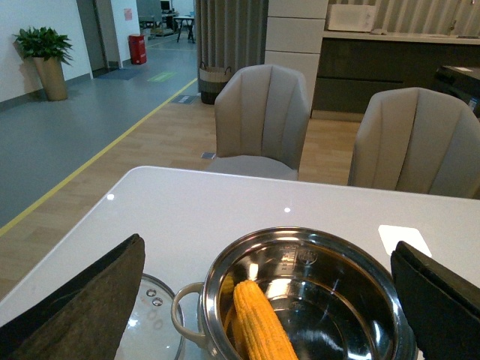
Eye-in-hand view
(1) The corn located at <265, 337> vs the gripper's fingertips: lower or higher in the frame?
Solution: lower
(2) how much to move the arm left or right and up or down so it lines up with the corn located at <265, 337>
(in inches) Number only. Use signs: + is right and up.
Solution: [0.8, -9.3]
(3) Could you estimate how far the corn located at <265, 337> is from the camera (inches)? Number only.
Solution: 12.8
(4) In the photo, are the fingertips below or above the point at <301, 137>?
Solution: below
